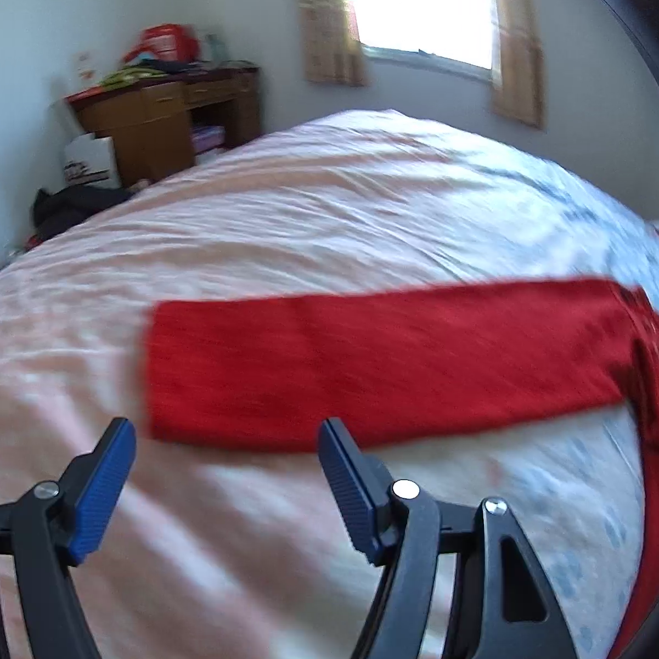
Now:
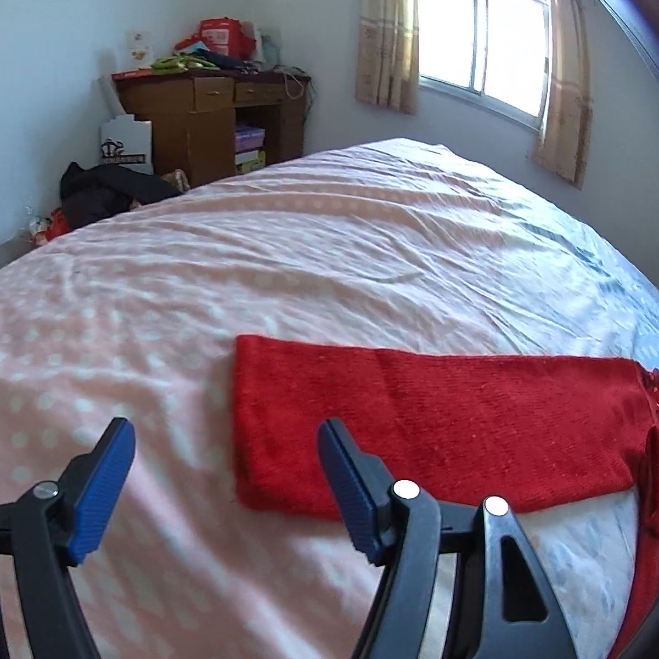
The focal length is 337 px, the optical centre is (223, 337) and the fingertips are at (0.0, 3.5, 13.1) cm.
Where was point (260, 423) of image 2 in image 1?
[167, 370]
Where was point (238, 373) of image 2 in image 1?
[152, 333]
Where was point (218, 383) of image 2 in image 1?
[138, 344]
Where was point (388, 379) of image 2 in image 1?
[300, 320]
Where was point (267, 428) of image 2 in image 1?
[174, 373]
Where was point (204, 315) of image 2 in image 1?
[131, 293]
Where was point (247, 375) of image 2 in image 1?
[158, 333]
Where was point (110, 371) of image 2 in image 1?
[50, 350]
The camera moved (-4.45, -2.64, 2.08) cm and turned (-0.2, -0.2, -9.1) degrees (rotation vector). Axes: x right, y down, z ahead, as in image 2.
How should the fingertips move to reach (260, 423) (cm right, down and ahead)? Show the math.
Same point in image 1: (167, 370)
Lens distortion: small
Corrected for the turn = (167, 370) rotated by (0.2, 0.2, 9.1) degrees = (164, 360)
Disparity in x = 164 - 260 = -96 px
Pixels from centre = 164 - 223 = -59 px
Depth = (focal length · move right - pixels from centre · move ahead) / disparity = (337 · (-4.45) - (-59) · 2.08) / (-96) = (-1499.65 - (-122.72)) / (-96) = -1376.93 / (-96) = 14.3 cm
Right of the camera = (x - centre x) · depth / focal length = (260 - 223) · 14.3 / 337 = 1.6 cm
Down from the camera = (y - centre y) · depth / focal length = (423 - 337) · 14.3 / 337 = 3.6 cm
From the fingertips = (right, down, depth) - fingertips = (1.6, 3.6, 14.3) - (0.0, 3.5, 13.1) = (1.6, 0.1, 1.2) cm
Between the fingers? maybe
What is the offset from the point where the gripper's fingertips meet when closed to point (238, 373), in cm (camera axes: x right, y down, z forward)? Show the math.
Same point in image 1: (152, 333)
Lens distortion: small
Corrected for the turn = (152, 333) rotated by (0.2, 0.2, 9.1) degrees = (155, 321)
Disparity in x = 155 - 238 = -83 px
Pixels from centre = 155 - 223 = -68 px
Depth = (focal length · move right - pixels from centre · move ahead) / disparity = (337 · (-4.45) - (-68) · 2.08) / (-83) = (-1499.65 - (-141.44)) / (-83) = -1358.21 / (-83) = 16.4 cm
Right of the camera = (x - centre x) · depth / focal length = (238 - 223) · 16.4 / 337 = 0.7 cm
Down from the camera = (y - centre y) · depth / focal length = (373 - 337) · 16.4 / 337 = 1.8 cm
From the fingertips = (right, down, depth) - fingertips = (0.7, 1.8, 16.4) - (0.0, 3.5, 13.1) = (0.7, -1.7, 3.3) cm
Between the fingers? no
